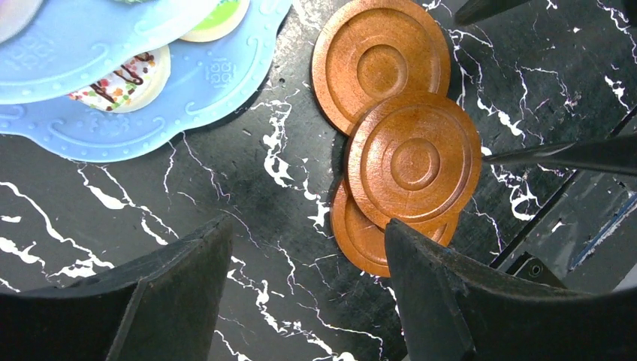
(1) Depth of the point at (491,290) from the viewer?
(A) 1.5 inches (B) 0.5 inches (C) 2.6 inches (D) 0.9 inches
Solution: C
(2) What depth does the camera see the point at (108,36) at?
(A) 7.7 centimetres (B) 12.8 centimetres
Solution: B
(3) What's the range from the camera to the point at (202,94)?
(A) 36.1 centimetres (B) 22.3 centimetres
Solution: B
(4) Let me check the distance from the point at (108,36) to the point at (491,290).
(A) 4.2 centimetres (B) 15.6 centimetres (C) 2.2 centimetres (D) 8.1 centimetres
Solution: B
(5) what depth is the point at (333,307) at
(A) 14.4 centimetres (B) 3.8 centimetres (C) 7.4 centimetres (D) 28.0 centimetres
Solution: D
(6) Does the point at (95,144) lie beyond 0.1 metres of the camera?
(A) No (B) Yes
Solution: B
